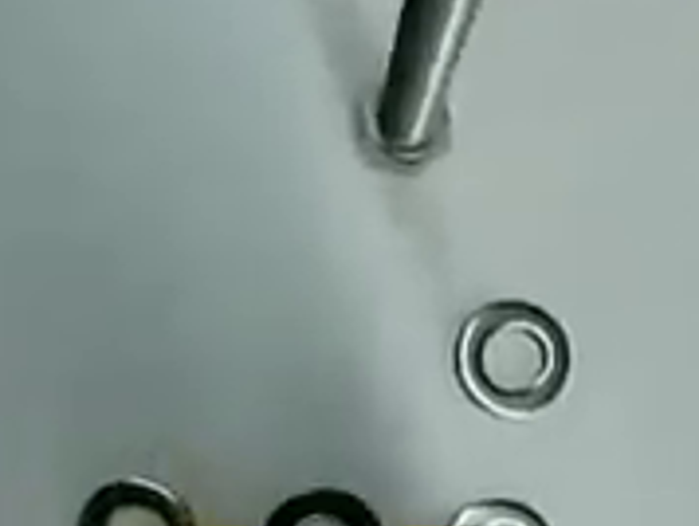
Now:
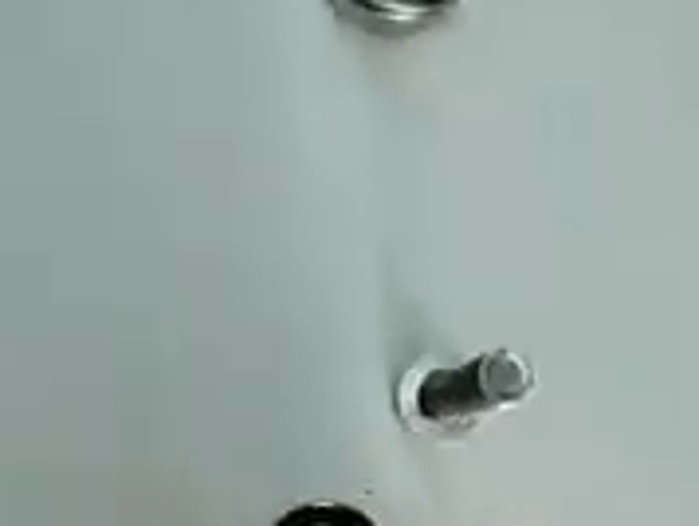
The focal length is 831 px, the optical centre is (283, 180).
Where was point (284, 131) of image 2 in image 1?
out of view
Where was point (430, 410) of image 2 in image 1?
[378, 136]
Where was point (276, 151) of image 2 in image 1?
out of view
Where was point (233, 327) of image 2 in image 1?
[122, 82]
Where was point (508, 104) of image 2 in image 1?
out of view
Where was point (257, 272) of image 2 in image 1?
[145, 17]
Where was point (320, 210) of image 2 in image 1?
out of view
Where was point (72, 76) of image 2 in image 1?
out of view
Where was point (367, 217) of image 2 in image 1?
out of view
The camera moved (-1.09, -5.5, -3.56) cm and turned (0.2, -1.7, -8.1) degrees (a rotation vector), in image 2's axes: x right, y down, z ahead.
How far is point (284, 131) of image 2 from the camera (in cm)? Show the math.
Same point in image 1: out of view, so can't triangulate
Estimated depth: about 20.2 cm
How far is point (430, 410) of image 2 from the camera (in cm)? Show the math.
Same point in image 1: (378, 136)
Lens distortion: too large to triangulate
Estimated depth: about 17.6 cm
